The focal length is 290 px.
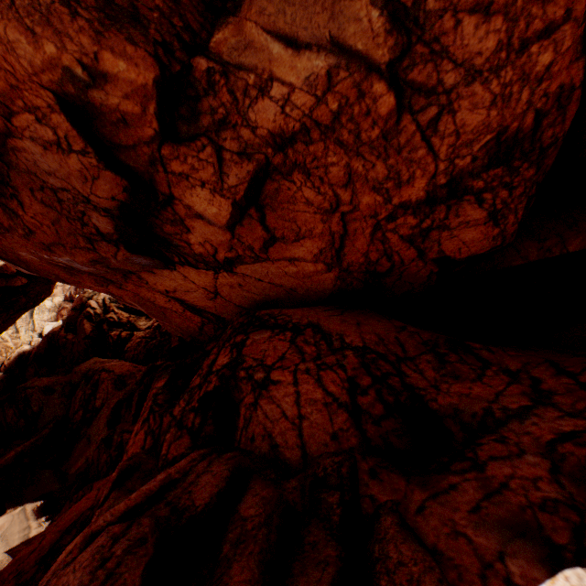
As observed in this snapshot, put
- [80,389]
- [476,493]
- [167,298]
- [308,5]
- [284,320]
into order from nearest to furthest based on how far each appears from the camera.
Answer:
1. [476,493]
2. [308,5]
3. [284,320]
4. [167,298]
5. [80,389]

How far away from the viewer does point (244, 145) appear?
5891 mm

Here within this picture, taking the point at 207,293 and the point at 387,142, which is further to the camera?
the point at 207,293

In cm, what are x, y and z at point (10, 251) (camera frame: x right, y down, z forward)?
(-967, -143, 1003)

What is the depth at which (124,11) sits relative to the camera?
491 centimetres

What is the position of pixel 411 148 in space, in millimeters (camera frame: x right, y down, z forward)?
(2182, -2653, 5391)

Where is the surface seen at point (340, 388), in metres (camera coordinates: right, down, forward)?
(0.85, 1.72, 5.26)

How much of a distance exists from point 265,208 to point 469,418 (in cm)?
576

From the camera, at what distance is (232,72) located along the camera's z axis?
5.32 metres

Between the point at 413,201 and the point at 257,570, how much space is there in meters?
6.43

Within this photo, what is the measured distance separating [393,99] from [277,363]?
525 centimetres

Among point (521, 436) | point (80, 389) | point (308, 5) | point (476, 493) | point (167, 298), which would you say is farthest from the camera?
point (80, 389)

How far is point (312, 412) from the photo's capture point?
205 inches

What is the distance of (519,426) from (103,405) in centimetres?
2999

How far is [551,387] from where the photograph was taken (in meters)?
4.61

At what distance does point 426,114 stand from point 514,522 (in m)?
5.91

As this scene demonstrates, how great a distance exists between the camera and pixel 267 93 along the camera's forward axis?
5.23 meters

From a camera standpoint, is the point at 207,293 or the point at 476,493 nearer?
the point at 476,493

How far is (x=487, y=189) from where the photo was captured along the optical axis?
574cm

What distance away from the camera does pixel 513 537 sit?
3225mm

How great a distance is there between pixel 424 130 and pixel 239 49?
3603 mm

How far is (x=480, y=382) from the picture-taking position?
5059mm

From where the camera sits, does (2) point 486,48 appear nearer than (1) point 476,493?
No
